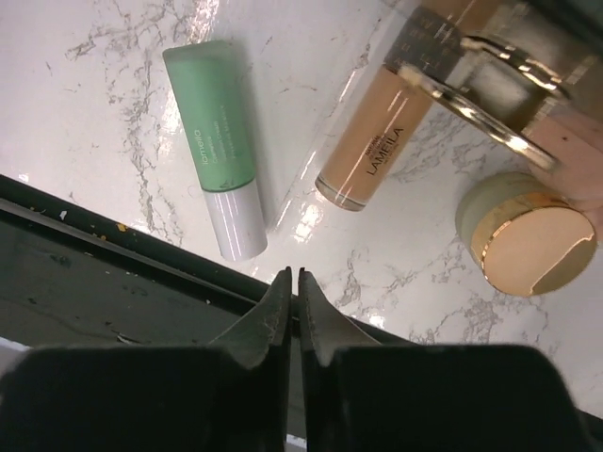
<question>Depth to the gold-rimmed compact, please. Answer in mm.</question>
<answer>182 mm</answer>
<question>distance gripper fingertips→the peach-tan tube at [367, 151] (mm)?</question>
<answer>77 mm</answer>
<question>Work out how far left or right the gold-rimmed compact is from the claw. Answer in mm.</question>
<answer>116 mm right</answer>
